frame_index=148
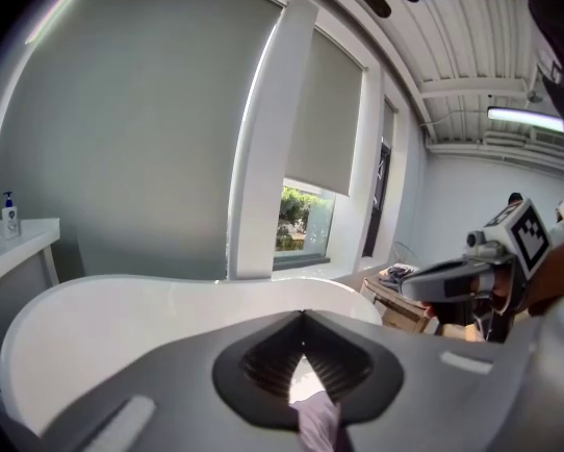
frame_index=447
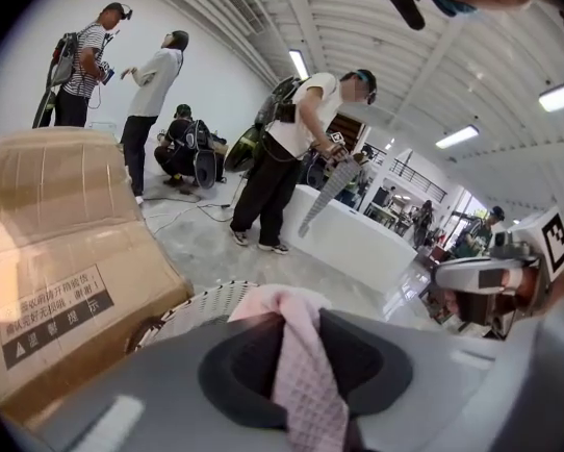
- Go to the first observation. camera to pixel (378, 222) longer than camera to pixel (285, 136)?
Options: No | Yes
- Yes
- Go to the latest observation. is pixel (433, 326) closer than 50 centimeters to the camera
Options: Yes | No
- No
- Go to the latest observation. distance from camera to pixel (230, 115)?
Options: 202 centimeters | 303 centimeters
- 303 centimeters
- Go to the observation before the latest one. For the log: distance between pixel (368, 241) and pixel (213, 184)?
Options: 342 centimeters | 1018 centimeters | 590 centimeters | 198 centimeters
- 198 centimeters
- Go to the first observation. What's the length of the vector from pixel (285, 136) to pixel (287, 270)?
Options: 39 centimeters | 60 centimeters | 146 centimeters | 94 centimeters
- 94 centimeters
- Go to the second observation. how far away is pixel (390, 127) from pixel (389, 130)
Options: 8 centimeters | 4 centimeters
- 8 centimeters
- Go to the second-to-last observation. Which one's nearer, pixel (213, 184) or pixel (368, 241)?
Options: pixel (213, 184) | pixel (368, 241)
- pixel (213, 184)
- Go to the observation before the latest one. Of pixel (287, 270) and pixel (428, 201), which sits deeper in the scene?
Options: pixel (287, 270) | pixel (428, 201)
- pixel (428, 201)
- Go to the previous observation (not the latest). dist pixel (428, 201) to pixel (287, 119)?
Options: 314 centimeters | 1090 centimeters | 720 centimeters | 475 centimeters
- 314 centimeters
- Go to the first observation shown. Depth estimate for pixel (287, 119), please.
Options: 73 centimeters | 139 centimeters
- 73 centimeters
